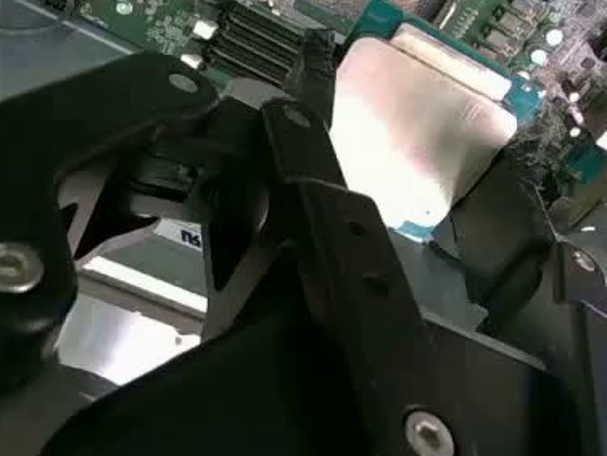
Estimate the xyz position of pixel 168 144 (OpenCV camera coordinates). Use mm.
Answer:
(-21, -13, 99)

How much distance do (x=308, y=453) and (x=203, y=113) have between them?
0.06 meters

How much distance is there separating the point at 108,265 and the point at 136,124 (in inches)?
5.49

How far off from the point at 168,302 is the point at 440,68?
0.13 m

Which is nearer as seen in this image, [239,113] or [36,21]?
[239,113]

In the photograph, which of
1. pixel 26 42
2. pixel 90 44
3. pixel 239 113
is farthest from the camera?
pixel 90 44

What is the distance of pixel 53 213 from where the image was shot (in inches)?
2.84

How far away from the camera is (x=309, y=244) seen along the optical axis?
8.2 centimetres

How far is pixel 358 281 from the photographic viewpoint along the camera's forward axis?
0.08 m

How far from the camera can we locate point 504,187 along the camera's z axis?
5.61 inches

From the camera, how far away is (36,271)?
0.07 meters

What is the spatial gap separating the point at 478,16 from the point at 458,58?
178 millimetres

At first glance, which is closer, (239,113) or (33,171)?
(33,171)

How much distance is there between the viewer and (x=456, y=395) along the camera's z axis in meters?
0.07

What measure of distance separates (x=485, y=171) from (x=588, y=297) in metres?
0.05

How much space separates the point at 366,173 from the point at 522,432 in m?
0.09

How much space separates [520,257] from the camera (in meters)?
0.12

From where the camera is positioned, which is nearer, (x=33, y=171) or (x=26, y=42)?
(x=33, y=171)

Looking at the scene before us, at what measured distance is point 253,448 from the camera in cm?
6.3

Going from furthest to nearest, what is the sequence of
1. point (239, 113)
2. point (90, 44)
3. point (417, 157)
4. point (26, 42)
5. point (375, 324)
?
point (90, 44) → point (26, 42) → point (417, 157) → point (239, 113) → point (375, 324)

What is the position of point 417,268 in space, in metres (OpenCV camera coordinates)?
(0.057, 0.020, 0.319)

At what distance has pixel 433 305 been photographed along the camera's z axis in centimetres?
30.4

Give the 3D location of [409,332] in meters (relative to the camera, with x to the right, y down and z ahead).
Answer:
(0.012, 0.012, 0.074)
